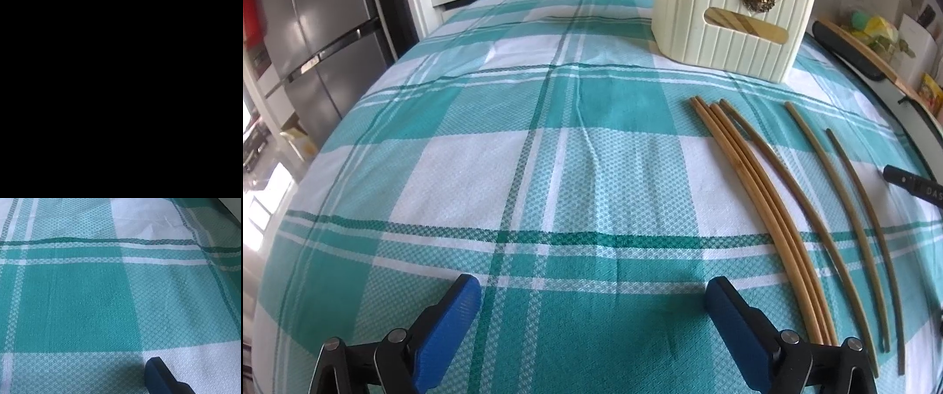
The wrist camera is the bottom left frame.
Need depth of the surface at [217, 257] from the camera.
0.199 m
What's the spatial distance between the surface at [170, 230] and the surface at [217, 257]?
0.052 m
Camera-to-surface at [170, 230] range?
0.209 m
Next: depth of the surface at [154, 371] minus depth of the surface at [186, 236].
-0.104 m
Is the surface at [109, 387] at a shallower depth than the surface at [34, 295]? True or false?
True
